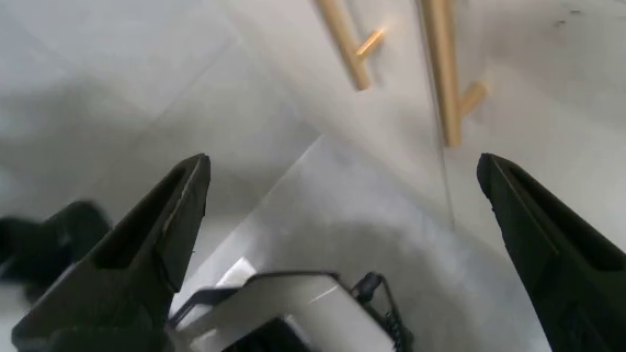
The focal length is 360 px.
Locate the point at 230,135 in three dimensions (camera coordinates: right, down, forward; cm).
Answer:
(-16.8, -8.3, 73.7)

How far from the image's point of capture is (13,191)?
1.809 ft

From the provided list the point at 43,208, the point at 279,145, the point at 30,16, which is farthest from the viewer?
the point at 279,145

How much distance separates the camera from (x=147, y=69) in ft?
1.83

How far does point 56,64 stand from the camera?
0.49 metres

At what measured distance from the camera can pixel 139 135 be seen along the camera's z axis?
0.62 meters

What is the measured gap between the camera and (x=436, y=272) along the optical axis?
28.23 inches

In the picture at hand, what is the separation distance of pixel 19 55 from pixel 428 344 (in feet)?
2.60

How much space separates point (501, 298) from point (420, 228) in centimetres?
19.5

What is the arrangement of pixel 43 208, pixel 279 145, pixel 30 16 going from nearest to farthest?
pixel 30 16
pixel 43 208
pixel 279 145

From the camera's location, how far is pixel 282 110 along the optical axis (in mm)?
779

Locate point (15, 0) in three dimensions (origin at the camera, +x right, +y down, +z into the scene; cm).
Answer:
(-34.9, -20.7, 42.3)

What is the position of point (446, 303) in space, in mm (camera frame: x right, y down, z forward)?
(259, 247, 691)

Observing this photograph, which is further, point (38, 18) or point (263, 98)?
point (263, 98)

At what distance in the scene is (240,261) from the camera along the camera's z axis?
93.4cm

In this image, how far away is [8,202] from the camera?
21.91 inches

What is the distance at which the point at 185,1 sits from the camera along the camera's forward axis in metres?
0.53

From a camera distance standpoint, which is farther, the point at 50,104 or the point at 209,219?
the point at 209,219

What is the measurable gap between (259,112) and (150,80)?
22.7cm

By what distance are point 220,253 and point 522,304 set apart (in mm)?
704

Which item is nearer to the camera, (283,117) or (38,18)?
(38,18)

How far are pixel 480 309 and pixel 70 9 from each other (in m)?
0.80

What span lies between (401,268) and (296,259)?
25.3 centimetres
